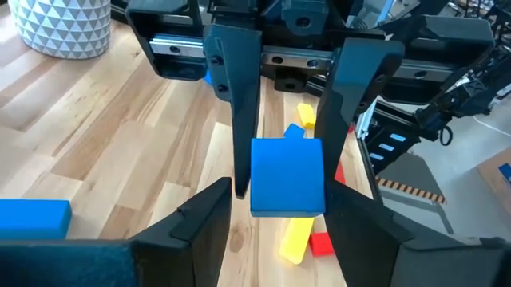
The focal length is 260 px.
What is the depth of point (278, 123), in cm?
52.6
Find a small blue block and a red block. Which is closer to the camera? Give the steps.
Small blue block: pixel (297, 131), depth ≈ 47.8 cm
Red block: pixel (322, 247), depth ≈ 35.8 cm
Comparison: 35.8 < 47.8
Closer to the camera: red block
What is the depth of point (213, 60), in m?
0.136
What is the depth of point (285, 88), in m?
0.174
